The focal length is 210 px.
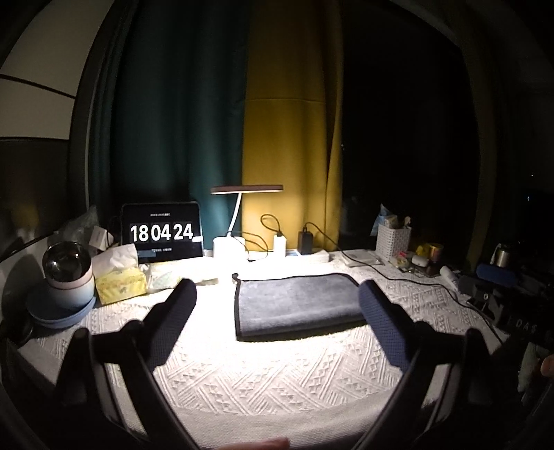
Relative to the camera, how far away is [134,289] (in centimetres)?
37.8

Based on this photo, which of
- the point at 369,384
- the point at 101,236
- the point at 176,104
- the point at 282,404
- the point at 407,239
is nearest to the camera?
the point at 282,404

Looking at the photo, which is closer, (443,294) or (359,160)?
(443,294)

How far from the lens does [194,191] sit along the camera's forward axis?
624 mm

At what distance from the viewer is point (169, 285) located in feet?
1.433

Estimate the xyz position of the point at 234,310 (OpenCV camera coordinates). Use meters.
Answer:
(-0.079, 0.167, 0.382)

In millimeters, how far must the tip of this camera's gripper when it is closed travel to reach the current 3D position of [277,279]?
414

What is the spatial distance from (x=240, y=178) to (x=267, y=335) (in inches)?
18.12

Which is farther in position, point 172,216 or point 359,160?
point 359,160

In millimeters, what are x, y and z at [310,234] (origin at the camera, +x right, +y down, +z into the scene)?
(108, 34, 645)

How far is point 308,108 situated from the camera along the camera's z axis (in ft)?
1.841

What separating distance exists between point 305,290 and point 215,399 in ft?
1.060

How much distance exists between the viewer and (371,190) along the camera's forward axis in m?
0.718

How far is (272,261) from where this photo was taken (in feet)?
2.060

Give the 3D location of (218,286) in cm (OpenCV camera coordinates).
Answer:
(-13.8, 15.1, 48.9)

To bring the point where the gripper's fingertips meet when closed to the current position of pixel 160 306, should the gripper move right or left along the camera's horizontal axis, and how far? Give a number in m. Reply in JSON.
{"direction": "left", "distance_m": 0.049}

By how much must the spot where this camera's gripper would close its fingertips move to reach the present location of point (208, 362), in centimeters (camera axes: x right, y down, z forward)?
(-10.2, 17.6, 13.1)

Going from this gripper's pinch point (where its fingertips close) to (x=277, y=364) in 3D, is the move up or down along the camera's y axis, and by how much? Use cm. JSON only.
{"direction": "down", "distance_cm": 18.1}

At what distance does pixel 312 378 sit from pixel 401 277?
1.449 ft

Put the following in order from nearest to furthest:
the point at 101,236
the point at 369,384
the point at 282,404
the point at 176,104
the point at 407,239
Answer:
1. the point at 282,404
2. the point at 369,384
3. the point at 101,236
4. the point at 176,104
5. the point at 407,239

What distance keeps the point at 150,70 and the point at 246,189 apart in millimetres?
555

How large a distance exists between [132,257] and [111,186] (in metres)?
0.331

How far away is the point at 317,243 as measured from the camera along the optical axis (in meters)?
0.723

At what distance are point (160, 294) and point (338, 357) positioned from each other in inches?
15.35

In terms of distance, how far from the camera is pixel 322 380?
0.788 ft

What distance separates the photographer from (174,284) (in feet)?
1.458

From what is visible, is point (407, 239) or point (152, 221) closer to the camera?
point (152, 221)
